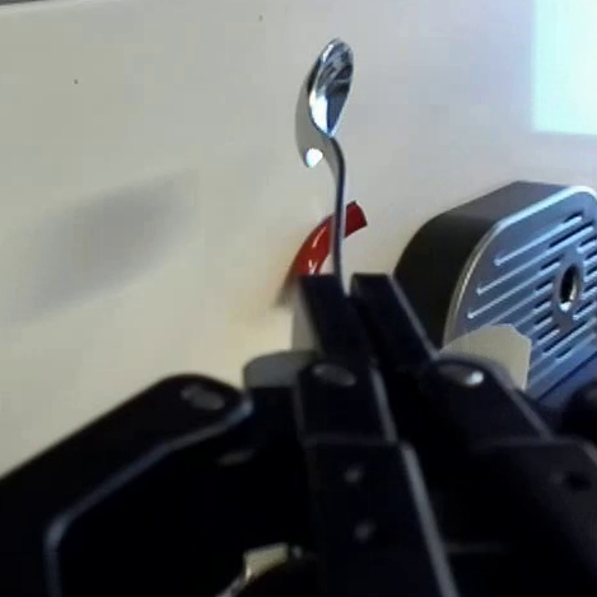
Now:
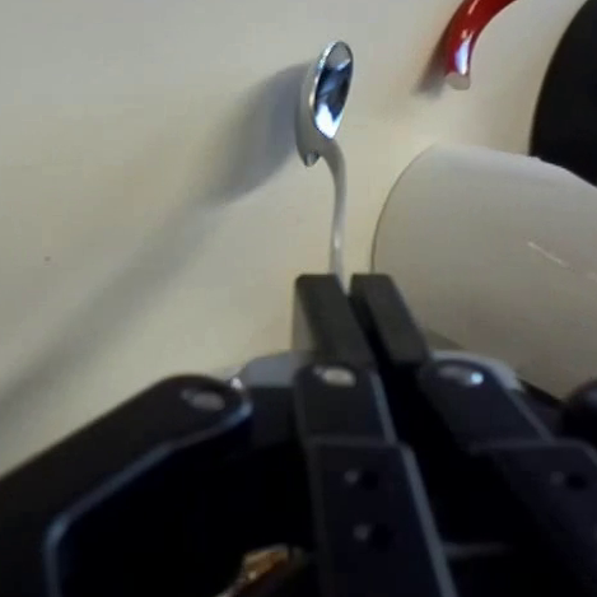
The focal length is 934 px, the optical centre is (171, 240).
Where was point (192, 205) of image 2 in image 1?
[88, 400]
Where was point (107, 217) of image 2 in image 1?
[17, 410]
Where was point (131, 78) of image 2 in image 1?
[38, 302]
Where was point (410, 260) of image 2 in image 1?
hidden
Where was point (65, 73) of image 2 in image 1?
out of view
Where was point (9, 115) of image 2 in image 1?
out of view
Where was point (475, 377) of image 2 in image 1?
on the gripper
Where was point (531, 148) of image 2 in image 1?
hidden
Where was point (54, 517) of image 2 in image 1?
on the gripper
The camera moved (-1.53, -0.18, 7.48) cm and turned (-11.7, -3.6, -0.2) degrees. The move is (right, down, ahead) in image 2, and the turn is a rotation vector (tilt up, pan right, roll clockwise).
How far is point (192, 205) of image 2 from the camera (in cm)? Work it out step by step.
In image 1: (88, 400)
Lens distortion: small
With the camera's turn undone = (88, 400) rotated by (11.7, 3.6, 0.2) degrees = (148, 207)
Disparity in x = 148 - 192 = -44 px
Pixels from centre = 148 - 171 = -23 px
Depth = (focal length × move right - pixels from centre × move ahead) / disparity = (934 × (-1.53) - (-23) × 7.48) / (-44) = (-1429.02 - (-172.04)) / (-44) = -1256.98 / (-44) = 28.6 cm
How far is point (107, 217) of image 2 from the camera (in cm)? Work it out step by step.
In image 1: (17, 410)
Lens distortion: small
With the camera's turn undone = (17, 410) rotated by (11.7, 3.6, 0.2) degrees = (79, 216)
Disparity in x = 79 - 107 = -28 px
Pixels from centre = 79 - 171 = -92 px
Depth = (focal length × move right - pixels from centre × move ahead) / disparity = (934 × (-1.53) - (-92) × 7.48) / (-28) = (-1429.02 - (-688.16)) / (-28) = -740.86 / (-28) = 26.5 cm
